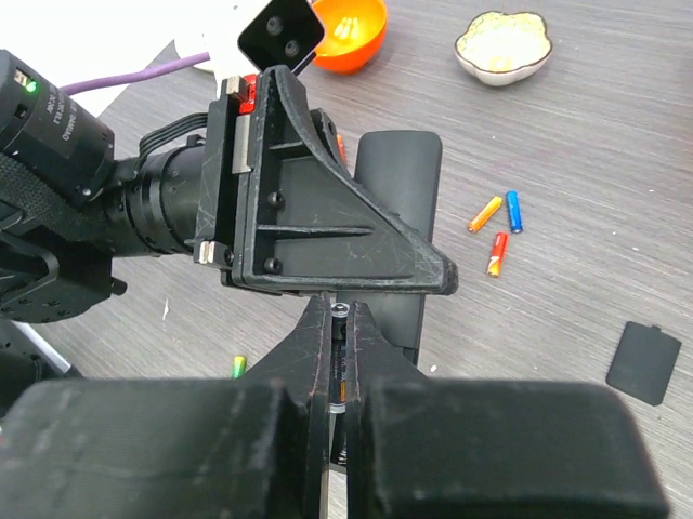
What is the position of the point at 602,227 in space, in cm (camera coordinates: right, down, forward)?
(23.0, -2.8, 38.0)

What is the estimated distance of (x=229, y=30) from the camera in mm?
211

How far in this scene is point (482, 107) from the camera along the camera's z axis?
1.527ft

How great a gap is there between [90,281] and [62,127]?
0.316 ft

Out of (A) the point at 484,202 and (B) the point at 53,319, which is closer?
(B) the point at 53,319

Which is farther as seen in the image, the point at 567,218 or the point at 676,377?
the point at 567,218

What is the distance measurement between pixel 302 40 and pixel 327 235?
119 mm

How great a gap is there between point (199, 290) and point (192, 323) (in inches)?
1.43

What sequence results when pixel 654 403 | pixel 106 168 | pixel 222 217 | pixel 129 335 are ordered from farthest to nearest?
pixel 129 335
pixel 654 403
pixel 106 168
pixel 222 217

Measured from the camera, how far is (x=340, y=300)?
18.5 cm

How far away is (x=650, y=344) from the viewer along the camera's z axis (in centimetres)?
32.8

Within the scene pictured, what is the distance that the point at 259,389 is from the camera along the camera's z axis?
4.2 centimetres

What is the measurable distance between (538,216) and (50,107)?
377 mm

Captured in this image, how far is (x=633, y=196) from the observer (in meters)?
0.386

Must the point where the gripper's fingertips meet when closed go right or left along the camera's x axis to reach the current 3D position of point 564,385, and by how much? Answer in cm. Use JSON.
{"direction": "right", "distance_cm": 2.1}

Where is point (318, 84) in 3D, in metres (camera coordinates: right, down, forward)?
(-0.037, -0.221, 0.535)

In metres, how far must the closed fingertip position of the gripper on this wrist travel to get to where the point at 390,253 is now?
0.036

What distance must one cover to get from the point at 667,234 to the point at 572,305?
10.8cm

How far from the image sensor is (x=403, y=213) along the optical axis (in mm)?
180

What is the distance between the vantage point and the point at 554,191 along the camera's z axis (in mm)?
404

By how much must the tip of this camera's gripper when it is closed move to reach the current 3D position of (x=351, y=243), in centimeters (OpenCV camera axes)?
(0.4, -2.4, 2.8)

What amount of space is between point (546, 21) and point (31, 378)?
26.88 inches

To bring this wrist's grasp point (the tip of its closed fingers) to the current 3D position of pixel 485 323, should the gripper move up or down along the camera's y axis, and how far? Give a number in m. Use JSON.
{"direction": "down", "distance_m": 0.038}

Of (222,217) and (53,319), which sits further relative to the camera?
(53,319)

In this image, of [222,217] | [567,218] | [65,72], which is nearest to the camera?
[222,217]

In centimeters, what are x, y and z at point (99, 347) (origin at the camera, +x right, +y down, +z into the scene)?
(-26.0, 9.3, 43.9)

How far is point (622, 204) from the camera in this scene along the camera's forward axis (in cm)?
38.5
